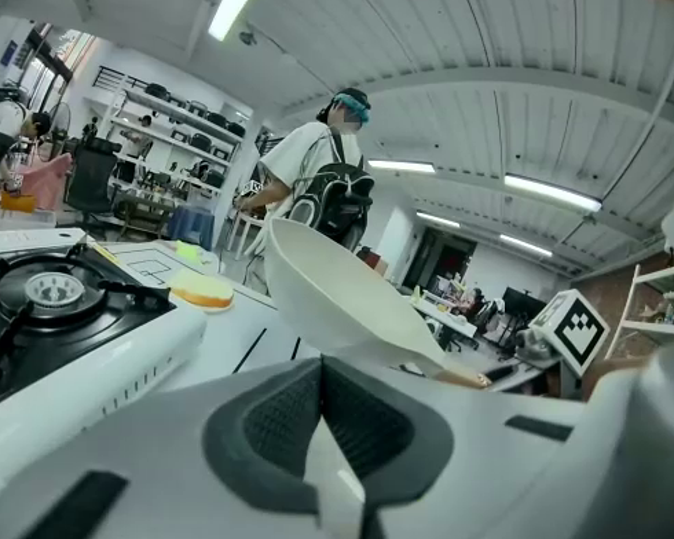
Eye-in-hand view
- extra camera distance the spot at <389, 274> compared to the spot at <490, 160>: 11 ft
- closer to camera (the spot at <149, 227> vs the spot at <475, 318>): the spot at <149, 227>
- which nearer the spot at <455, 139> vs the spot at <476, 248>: the spot at <455, 139>
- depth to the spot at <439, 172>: 11 ft
